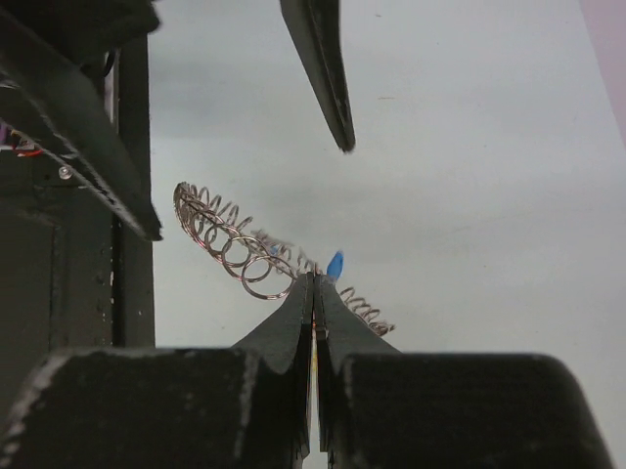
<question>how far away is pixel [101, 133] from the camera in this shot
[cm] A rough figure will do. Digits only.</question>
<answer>14</answer>
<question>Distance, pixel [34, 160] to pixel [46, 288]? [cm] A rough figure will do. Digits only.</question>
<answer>15</answer>
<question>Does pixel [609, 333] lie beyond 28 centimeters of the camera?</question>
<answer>Yes.</answer>
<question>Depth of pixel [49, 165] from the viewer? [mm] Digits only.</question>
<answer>427</answer>
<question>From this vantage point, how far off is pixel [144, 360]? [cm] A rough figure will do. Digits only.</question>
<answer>3</answer>
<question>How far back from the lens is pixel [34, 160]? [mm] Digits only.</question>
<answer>426</answer>
